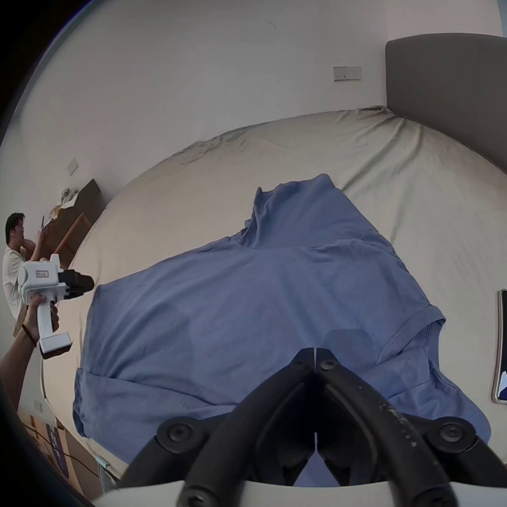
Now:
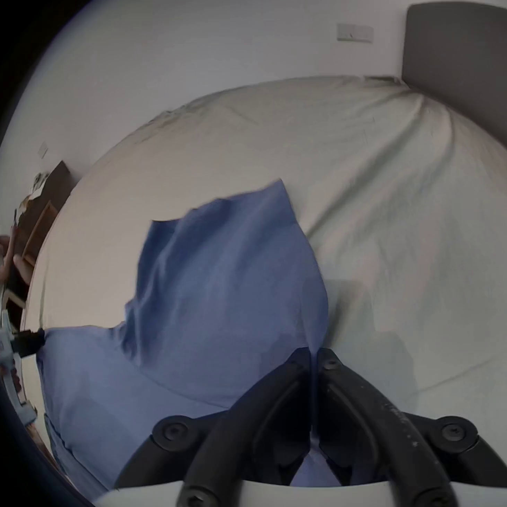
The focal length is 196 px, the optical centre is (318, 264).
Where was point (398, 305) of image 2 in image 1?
[385, 211]
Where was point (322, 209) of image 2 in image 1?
[346, 184]
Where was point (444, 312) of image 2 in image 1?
[408, 213]
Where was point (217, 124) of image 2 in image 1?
[263, 150]
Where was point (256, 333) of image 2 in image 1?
[326, 223]
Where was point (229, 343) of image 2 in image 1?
[313, 228]
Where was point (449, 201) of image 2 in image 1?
[410, 177]
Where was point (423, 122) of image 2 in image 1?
[399, 140]
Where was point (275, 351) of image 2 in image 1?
[336, 225]
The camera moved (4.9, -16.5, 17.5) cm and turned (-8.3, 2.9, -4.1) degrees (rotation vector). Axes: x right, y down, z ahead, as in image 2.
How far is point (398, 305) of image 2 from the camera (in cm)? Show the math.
In image 1: (385, 211)
Lens distortion: too large to triangulate
Depth by eye ≈ 14.2 cm
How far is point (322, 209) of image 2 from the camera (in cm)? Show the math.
In image 1: (346, 184)
Lens distortion: too large to triangulate
Depth by eye ≈ 18.7 cm
